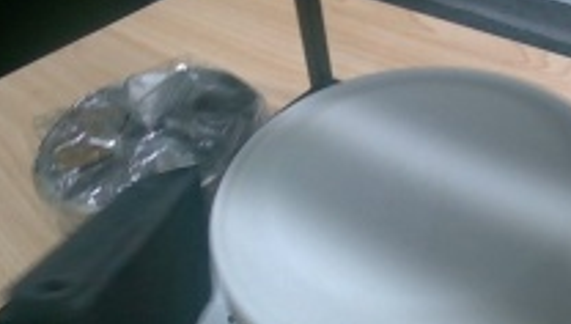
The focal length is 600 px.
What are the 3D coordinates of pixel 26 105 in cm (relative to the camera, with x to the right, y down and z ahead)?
(-17.1, -3.8, 43.8)

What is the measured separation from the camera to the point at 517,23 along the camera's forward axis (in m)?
1.593

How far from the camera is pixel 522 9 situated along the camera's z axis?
5.262ft

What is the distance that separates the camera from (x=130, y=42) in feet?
1.595

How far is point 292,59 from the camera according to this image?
424 millimetres

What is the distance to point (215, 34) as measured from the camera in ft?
1.554

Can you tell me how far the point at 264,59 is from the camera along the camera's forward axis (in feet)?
1.413

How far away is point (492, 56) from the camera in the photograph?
38.3cm

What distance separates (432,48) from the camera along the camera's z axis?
40.1cm

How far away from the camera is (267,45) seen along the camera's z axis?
44.7 centimetres
